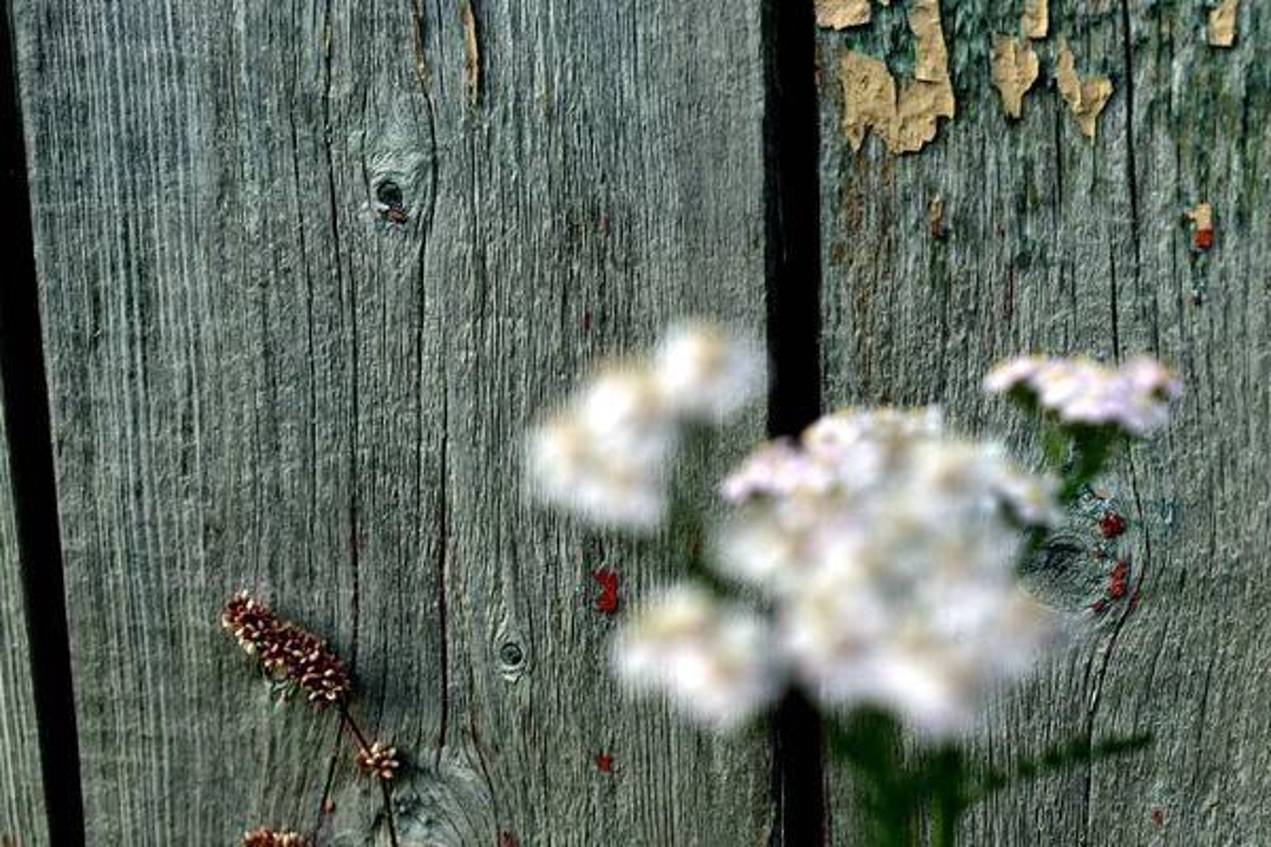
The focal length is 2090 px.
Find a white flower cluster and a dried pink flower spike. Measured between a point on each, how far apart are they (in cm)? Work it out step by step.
White flower cluster: pixel (865, 574), depth ≈ 23.6 cm
Dried pink flower spike: pixel (289, 651), depth ≈ 38.0 cm
Gap across the image ≈ 9.2 cm
Depth gap = 38.0 - 23.6 = 14.4 cm
Straight-line distance = √(gap across the image² + depth gap²) = √(9.2² + 14.4²) = 17.1 cm
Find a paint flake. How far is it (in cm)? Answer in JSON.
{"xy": [1081, 92], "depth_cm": 33.9}
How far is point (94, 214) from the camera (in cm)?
37.8
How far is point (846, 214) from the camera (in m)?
0.350
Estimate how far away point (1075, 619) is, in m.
0.353
